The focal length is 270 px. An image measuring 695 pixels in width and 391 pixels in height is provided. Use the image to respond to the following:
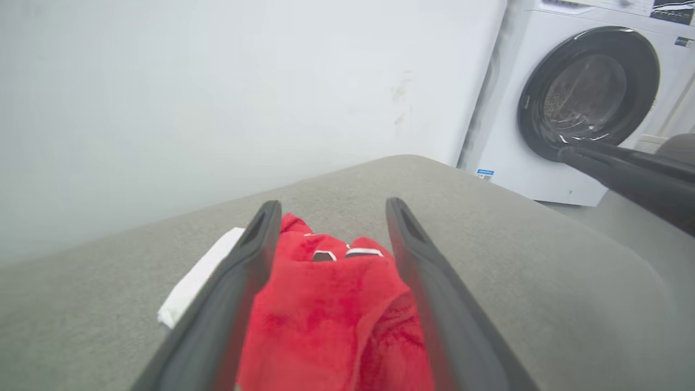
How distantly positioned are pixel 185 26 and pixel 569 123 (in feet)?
3.650

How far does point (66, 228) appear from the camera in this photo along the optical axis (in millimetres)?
403

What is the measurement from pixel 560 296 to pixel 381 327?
0.887 feet

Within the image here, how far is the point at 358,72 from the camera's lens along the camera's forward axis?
0.629m

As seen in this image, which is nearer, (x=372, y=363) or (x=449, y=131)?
(x=372, y=363)

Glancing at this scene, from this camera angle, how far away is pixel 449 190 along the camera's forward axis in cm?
48.4

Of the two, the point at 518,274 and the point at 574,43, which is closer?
the point at 518,274

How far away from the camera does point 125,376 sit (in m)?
0.175

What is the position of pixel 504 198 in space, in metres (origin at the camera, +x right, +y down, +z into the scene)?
(0.290, 0.020, 0.482)

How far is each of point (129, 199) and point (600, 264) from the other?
2.355 ft

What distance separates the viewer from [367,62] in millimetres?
636

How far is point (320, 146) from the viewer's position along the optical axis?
2.111 ft

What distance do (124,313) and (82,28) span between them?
37.2cm

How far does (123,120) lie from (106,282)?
27.0cm

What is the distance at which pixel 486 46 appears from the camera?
0.867 metres

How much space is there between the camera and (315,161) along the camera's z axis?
2.144 feet

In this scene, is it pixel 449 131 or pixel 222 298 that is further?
pixel 449 131

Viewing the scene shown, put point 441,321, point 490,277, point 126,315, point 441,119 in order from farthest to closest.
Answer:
1. point 441,119
2. point 490,277
3. point 126,315
4. point 441,321

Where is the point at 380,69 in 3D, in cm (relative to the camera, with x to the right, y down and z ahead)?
(8.7, -29.8, 66.8)

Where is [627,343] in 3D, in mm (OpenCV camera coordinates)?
(284, 157, 248)

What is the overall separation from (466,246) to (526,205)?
0.215m

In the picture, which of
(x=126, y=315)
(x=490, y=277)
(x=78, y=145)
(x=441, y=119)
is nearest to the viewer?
(x=126, y=315)

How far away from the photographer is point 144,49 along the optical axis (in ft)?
1.243
